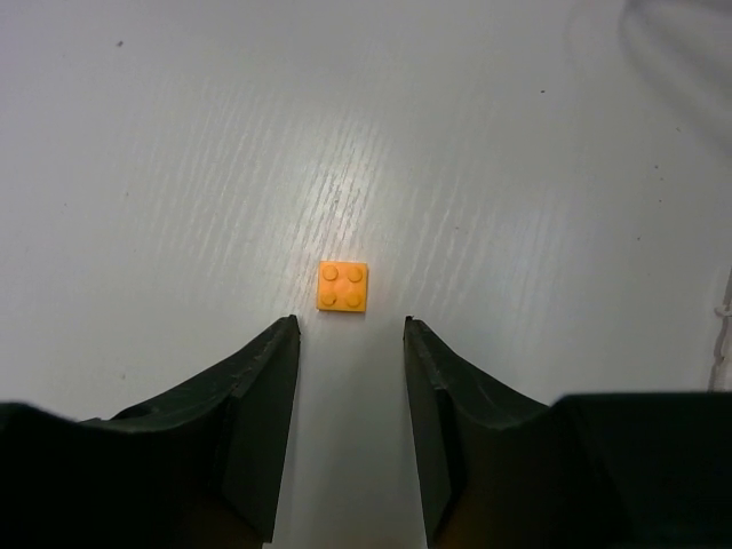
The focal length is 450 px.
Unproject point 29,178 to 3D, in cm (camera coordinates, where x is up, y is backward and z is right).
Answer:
(3.3, -15.4, -11.8)

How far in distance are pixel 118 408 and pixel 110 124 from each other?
9.9cm

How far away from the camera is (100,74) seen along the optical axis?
0.520 ft

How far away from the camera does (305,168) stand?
0.516 ft

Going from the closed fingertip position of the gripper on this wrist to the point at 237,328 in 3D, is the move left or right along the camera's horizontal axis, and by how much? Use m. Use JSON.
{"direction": "left", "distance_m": 0.038}

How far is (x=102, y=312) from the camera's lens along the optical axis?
0.150 meters

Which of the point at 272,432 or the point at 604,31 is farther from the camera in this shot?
the point at 604,31

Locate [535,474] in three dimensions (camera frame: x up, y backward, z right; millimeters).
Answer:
(-21, -47, 17)

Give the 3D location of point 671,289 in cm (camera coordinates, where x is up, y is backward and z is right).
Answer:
(-0.5, -15.7, 10.7)

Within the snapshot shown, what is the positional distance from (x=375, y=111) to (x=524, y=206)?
0.206 feet

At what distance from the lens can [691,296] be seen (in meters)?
0.157

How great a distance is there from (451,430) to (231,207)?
0.112m

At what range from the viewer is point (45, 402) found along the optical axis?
147 millimetres

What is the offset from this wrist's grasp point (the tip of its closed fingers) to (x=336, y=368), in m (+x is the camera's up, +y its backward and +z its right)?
(-0.013, -0.002, -0.005)

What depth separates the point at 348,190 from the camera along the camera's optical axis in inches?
6.18

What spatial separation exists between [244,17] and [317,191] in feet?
0.232

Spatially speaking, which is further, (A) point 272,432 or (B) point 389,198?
(B) point 389,198

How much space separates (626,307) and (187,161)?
0.162m

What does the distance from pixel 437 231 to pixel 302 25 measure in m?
0.090

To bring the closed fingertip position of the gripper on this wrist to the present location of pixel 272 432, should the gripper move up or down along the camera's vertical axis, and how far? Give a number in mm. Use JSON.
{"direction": "down", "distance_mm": 22}

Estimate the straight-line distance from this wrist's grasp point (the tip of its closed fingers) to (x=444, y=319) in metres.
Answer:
0.033

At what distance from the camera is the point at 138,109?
158 millimetres

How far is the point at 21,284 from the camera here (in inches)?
5.92

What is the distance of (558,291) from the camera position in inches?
6.13
